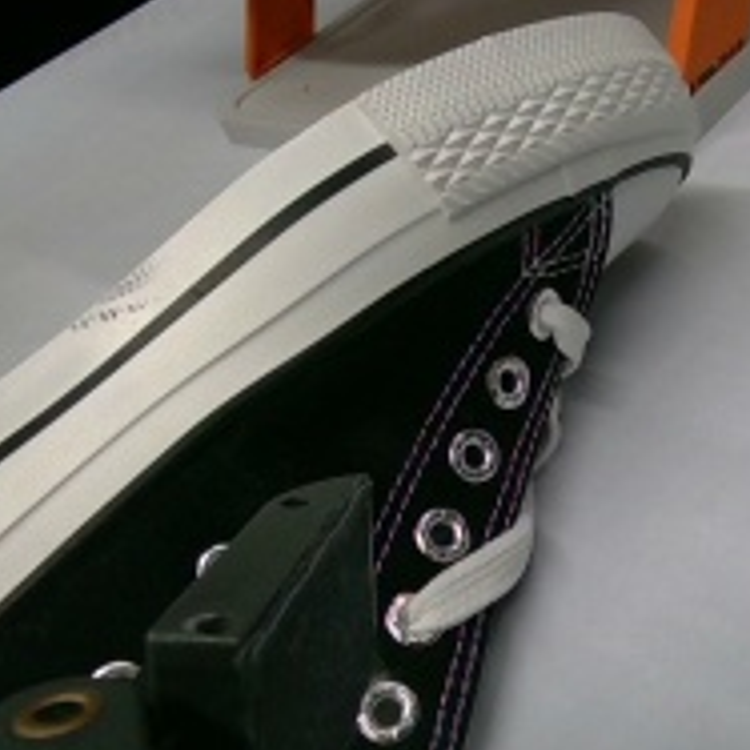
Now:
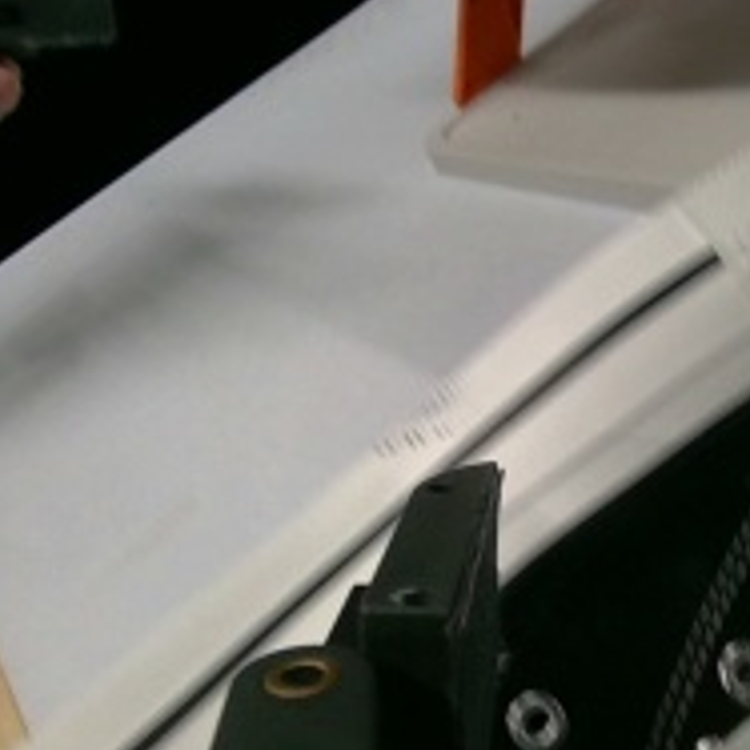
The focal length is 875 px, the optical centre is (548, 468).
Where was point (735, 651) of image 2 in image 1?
[430, 518]
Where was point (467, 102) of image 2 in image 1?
[259, 74]
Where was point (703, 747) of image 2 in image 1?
[399, 601]
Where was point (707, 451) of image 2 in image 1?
[400, 334]
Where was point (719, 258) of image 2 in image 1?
[395, 154]
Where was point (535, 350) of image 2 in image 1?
[225, 233]
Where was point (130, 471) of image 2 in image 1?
out of view
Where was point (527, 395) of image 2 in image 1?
[216, 272]
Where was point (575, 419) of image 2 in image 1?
[259, 292]
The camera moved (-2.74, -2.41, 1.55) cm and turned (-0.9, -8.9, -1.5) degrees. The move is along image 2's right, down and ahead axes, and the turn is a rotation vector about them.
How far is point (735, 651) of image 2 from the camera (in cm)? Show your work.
Match in image 1: (430, 518)
Lens distortion: small
Without the rotation = (430, 518) rotated by (0.9, 8.9, 1.5) degrees = (566, 503)
Disparity in x = 566 - 735 = -169 px
Pixels from centre = 566 - 548 = 18 px
Depth = (focal length · move right - pixels from centre · move ahead) / disparity = (875 · (-2.74) - 18 · 1.55) / (-169) = (-2397.5 - 27.9) / (-169) = -2425.4 / (-169) = 14.4 cm
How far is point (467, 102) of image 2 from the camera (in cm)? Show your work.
Match in image 1: (259, 74)
Lens distortion: small
Without the rotation = (259, 74) rotated by (0.9, 8.9, 1.5) degrees = (412, 67)
Disparity in x = 412 - 467 = -55 px
Pixels from centre = 412 - 548 = -136 px
Depth = (focal length · move right - pixels from centre · move ahead) / disparity = (875 · (-2.74) - (-136) · 1.55) / (-55) = (-2397.5 - (-210.8)) / (-55) = -2186.7 / (-55) = 39.8 cm
